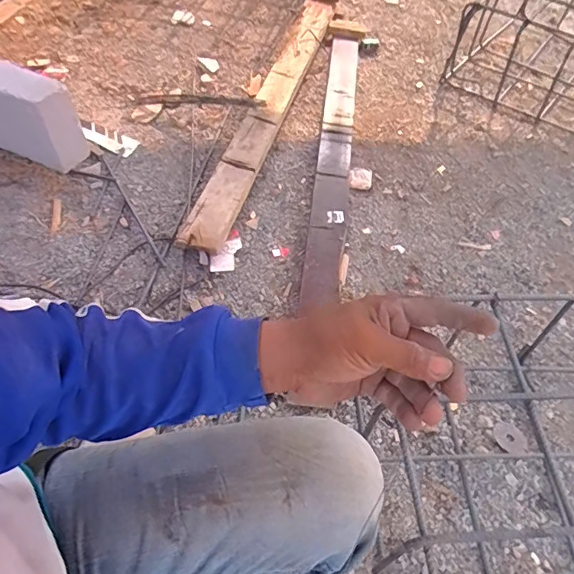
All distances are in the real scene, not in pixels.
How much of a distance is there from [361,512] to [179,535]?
5.95 inches

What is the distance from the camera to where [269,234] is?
1.170 m

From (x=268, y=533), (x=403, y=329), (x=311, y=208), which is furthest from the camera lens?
(x=311, y=208)

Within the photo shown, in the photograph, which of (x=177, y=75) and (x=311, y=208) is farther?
(x=177, y=75)

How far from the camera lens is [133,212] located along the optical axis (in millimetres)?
1167

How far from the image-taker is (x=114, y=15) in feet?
5.976

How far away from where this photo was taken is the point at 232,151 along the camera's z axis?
49.92 inches

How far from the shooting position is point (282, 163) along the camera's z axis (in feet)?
4.418

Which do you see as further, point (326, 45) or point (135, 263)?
point (326, 45)

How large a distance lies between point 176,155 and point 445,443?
997 mm

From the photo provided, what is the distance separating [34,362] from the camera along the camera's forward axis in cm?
29.3

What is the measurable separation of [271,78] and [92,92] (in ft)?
1.760

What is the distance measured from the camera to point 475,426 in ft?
2.964

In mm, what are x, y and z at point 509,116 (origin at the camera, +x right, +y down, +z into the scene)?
(735, -563, 1572)

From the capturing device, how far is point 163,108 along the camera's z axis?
4.688ft

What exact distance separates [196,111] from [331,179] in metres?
0.469

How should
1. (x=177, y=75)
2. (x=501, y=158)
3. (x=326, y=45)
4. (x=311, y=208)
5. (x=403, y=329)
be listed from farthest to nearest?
(x=326, y=45) > (x=177, y=75) > (x=501, y=158) > (x=311, y=208) > (x=403, y=329)

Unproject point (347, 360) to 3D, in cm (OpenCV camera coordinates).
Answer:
(4.1, 5.0, 32.4)

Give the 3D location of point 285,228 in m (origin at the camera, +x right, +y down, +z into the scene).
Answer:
(-0.003, -0.144, 1.191)

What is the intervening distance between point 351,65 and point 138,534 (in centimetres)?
166.4

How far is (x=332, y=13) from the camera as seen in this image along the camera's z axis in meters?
1.875

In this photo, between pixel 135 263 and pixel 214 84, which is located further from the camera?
pixel 214 84

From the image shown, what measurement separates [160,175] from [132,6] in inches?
40.78
